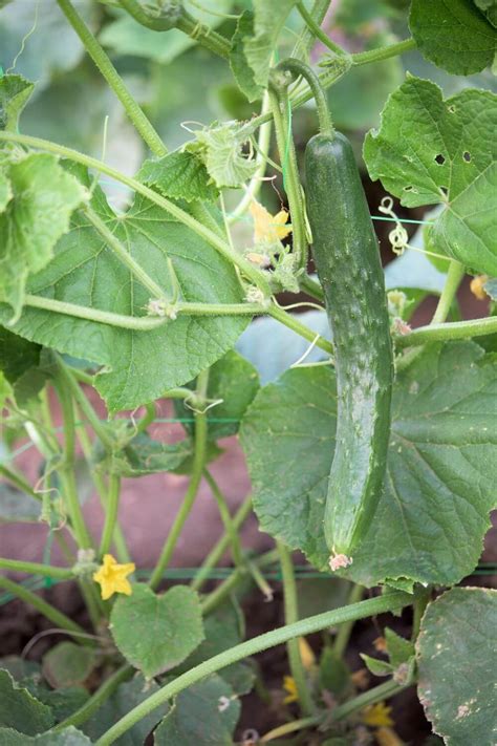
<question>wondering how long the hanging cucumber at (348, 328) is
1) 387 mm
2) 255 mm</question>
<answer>2)</answer>
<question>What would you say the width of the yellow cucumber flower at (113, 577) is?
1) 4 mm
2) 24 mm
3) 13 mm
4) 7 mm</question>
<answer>2)</answer>
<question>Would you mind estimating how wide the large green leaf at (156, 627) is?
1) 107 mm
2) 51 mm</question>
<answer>2)</answer>
